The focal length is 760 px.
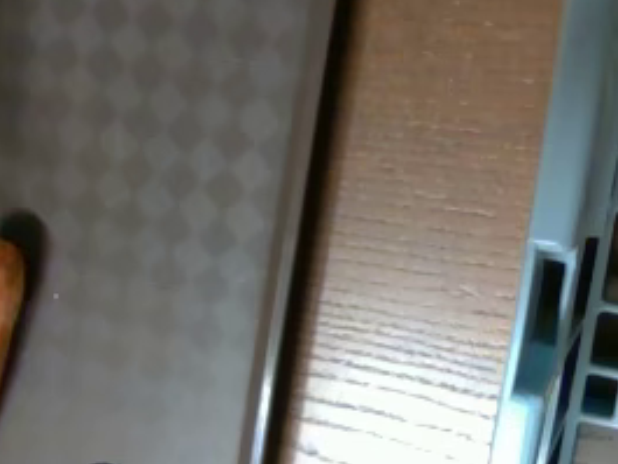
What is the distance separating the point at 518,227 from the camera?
24.0 cm

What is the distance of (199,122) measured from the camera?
0.278 meters

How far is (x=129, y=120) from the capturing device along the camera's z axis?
0.289m

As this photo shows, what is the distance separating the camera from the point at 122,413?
305mm

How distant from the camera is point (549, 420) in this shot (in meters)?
0.157

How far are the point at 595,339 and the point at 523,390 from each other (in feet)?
0.286

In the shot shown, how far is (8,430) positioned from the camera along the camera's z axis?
1.073 ft

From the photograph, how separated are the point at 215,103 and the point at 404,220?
0.077m

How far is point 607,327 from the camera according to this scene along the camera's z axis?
0.219 m

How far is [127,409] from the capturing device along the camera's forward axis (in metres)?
0.304

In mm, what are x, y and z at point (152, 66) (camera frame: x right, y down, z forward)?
(-52, -58, 282)

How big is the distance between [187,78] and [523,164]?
0.120m

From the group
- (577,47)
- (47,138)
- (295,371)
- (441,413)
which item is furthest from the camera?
(47,138)

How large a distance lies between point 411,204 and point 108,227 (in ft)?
0.376

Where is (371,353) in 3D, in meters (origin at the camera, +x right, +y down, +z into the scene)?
(0.023, 0.042, 0.265)

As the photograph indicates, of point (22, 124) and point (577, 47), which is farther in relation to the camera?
point (22, 124)

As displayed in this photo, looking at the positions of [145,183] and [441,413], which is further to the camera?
[145,183]

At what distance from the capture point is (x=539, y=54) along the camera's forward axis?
0.757 feet

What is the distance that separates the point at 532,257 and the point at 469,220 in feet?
0.340

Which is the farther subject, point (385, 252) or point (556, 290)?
point (385, 252)

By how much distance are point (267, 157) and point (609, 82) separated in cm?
14.5

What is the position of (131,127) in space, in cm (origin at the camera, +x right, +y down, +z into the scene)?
(-6.0, -3.7, 28.9)

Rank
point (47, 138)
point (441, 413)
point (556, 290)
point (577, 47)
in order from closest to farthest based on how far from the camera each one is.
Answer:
1. point (577, 47)
2. point (556, 290)
3. point (441, 413)
4. point (47, 138)
